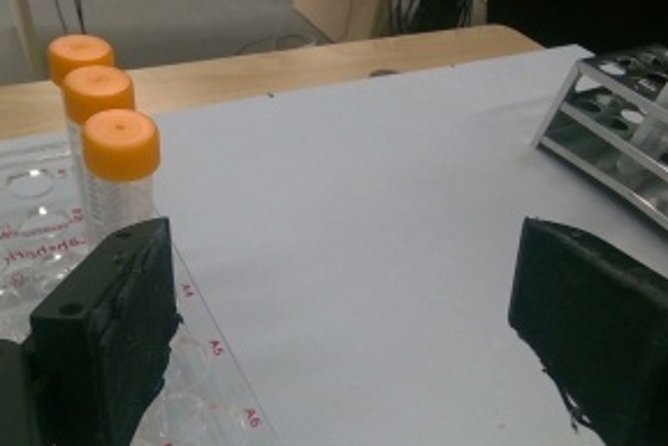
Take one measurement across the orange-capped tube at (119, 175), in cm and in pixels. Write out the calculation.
Actual size ≈ 1.9 cm
Opposite edges: (86, 178), (151, 174)
Size in pixels = sqrt((151 - 86)^2 + (178 - 174)^2) = 65 px
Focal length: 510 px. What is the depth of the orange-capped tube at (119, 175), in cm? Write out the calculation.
Distance = focal length * actual size / size in pixels = 510 * 1.9 / 65 = 14.9 cm
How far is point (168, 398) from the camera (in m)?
0.142
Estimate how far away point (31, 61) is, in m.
1.447
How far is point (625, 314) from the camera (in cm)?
7.3
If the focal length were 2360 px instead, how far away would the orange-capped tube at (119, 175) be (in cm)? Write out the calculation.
Distance = focal length * actual size / size in pixels = 2360 * 1.9 / 65 = 69.0 cm
